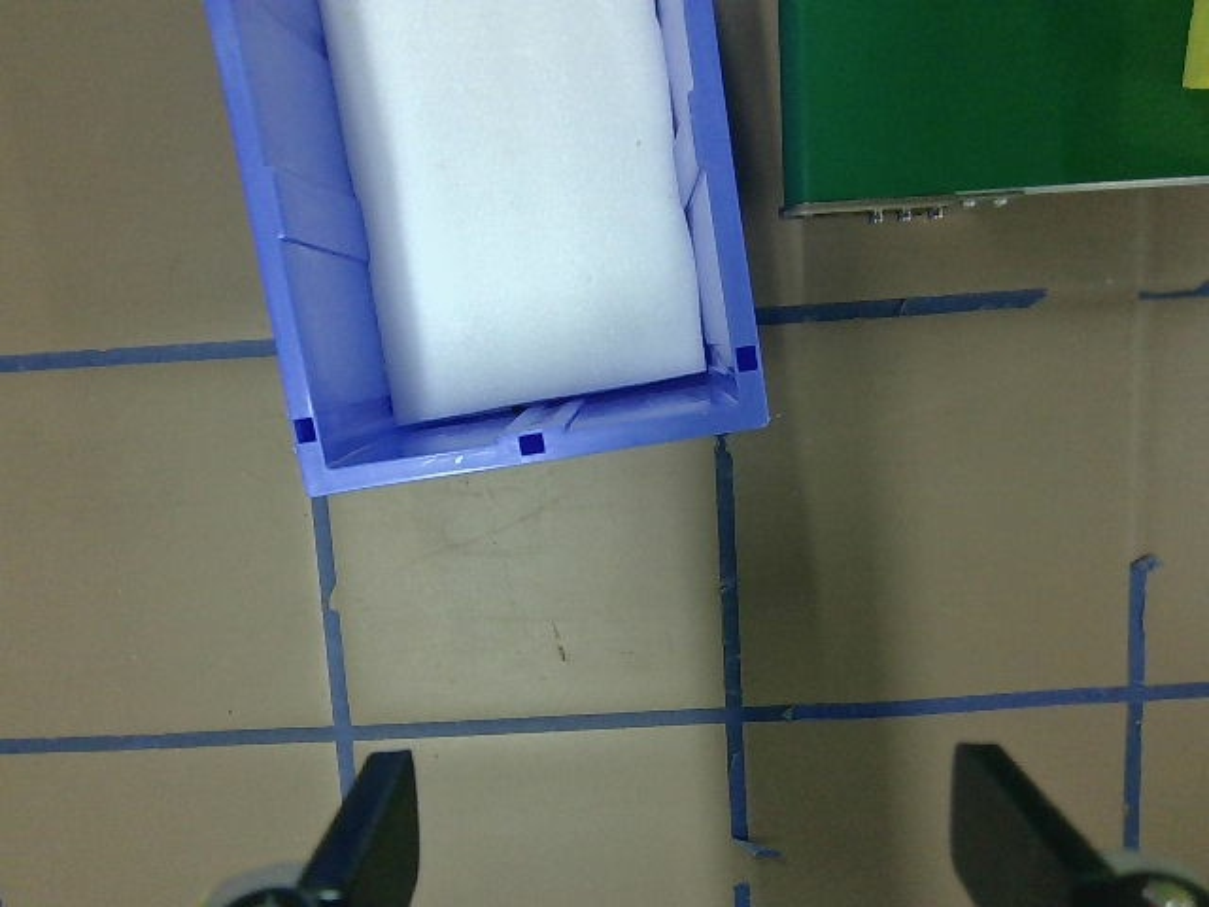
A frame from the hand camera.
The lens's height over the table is 506 mm.
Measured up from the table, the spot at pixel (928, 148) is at 70 mm.
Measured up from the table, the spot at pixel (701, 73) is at 139 mm.
